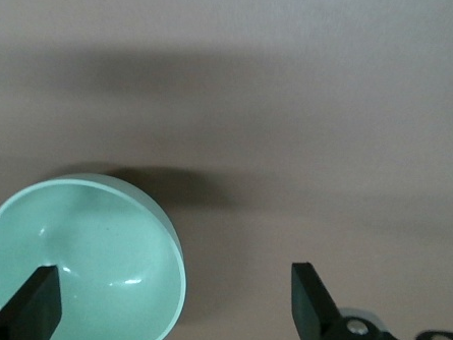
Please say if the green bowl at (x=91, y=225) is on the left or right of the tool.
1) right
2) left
2
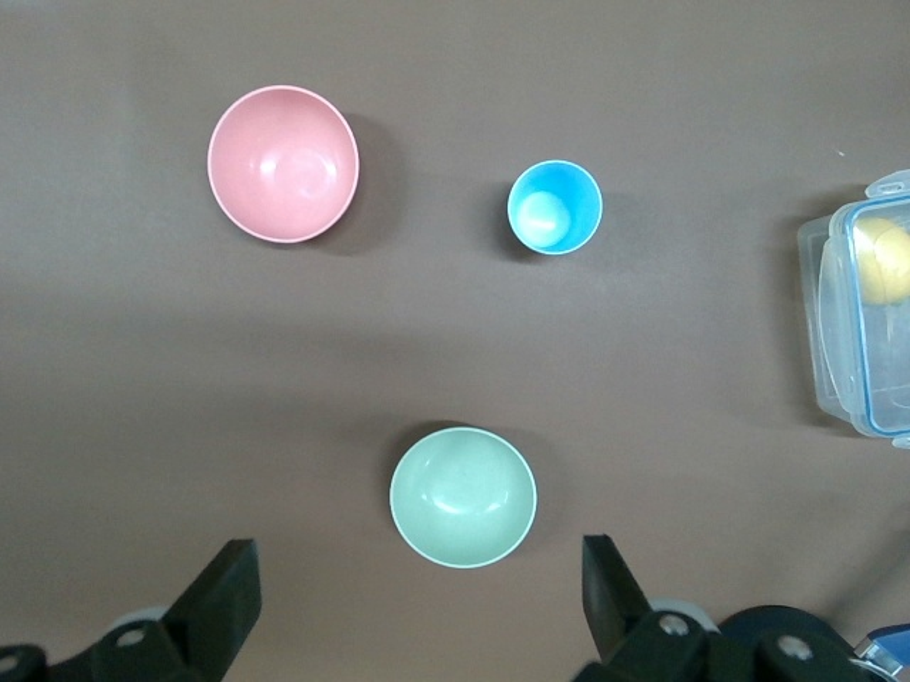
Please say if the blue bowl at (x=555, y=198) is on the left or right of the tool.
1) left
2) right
2
